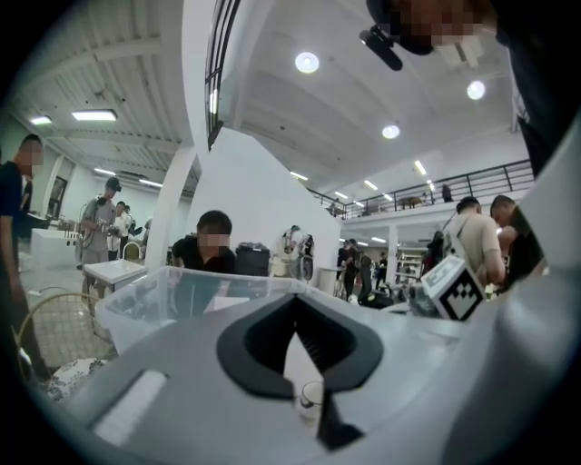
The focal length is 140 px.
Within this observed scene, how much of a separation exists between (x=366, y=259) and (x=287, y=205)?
2.224 m

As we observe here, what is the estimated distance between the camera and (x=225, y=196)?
9.022 ft

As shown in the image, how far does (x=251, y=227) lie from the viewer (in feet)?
9.724

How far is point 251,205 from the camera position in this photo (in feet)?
9.931

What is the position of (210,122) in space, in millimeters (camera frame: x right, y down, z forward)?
(-1809, -2321, 2317)

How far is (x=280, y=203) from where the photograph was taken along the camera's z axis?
340.8cm

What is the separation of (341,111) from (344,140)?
143.3 cm

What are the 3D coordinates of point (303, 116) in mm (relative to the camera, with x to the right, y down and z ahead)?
(453, -4309, 4488)

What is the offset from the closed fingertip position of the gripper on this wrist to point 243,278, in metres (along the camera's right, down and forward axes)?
(-0.229, 0.182, 0.475)

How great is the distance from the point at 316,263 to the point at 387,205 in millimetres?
4619

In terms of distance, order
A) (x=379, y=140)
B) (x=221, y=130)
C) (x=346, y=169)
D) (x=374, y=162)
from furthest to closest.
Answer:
1. (x=346, y=169)
2. (x=374, y=162)
3. (x=379, y=140)
4. (x=221, y=130)

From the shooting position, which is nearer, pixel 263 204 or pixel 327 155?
pixel 263 204

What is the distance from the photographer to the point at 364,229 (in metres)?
5.891

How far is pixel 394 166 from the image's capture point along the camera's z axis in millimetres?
5639

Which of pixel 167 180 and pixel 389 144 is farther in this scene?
pixel 389 144

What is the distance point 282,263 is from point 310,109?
536.8 centimetres

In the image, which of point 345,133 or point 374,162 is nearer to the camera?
point 345,133

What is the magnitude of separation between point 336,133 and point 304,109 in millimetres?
1656

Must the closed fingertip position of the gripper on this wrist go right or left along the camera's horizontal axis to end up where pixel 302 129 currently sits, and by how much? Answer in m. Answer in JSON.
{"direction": "right", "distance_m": 0.448}

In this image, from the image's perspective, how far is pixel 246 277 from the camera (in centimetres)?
59.6

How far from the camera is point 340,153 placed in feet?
19.784

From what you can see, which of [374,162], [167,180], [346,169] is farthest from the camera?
[346,169]

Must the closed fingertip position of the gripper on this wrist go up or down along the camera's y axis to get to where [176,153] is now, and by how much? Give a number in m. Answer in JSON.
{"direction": "up", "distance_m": 1.192}

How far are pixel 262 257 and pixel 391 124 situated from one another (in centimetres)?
621.9

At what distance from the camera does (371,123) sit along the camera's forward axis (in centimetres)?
402.5

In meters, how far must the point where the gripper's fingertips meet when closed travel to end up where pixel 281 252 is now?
3.235

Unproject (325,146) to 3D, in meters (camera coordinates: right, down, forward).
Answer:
(1.575, -3.794, 5.831)
